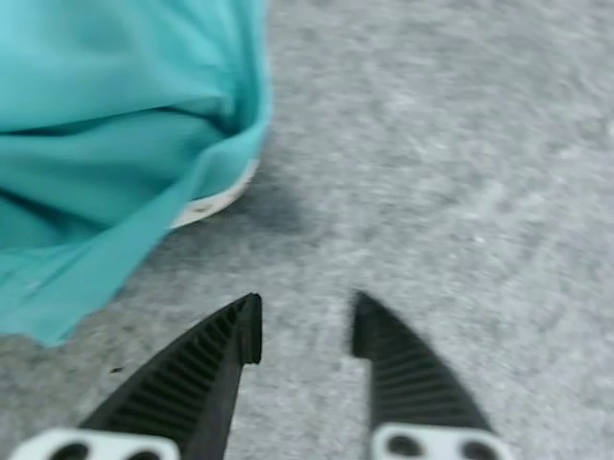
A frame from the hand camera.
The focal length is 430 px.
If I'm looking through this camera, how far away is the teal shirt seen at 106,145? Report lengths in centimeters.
13.8 cm

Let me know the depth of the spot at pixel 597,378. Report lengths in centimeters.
15.8 cm

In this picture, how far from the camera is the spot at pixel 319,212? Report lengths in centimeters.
16.0 cm

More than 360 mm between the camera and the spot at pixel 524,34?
no

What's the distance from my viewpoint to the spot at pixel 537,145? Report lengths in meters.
0.155 m

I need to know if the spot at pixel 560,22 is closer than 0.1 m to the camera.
no

